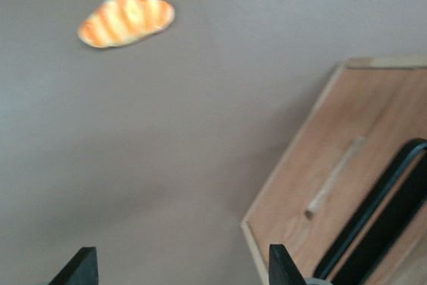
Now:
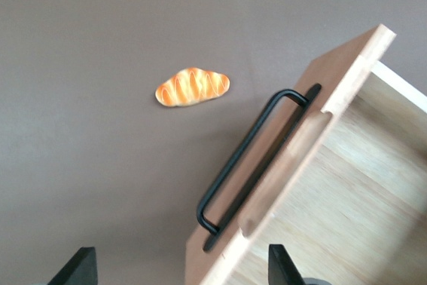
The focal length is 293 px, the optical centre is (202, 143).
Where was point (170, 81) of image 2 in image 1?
[94, 15]
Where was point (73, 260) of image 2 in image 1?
on the gripper
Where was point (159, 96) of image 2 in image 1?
[83, 36]
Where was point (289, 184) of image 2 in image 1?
moved
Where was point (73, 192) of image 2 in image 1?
[6, 161]
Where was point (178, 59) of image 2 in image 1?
out of view
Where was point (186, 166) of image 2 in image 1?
[133, 119]
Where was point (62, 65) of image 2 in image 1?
out of view
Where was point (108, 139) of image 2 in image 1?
[34, 95]
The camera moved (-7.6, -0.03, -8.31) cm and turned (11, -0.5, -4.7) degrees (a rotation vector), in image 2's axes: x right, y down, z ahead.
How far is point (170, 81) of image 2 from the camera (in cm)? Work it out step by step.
In image 1: (94, 15)
Lens distortion: small
Without the rotation = (94, 15) rotated by (-11, 0.5, 4.7) degrees = (112, 70)
Parallax in x = 112 − 170 = -58 px
Pixels from centre = 112 − 202 = -90 px
Depth = (focal length × move right − pixels from centre × move ahead) ÷ parallax = (293 × (-7.6) − (-90) × (-8.31)) ÷ (-58) = (-2226.8 − 747.9) ÷ (-58) = -2974.7 ÷ (-58) = 51.3 cm
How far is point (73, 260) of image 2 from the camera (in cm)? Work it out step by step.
In image 1: it moves with the camera, so can't triangulate
Depth ≈ 13.0 cm
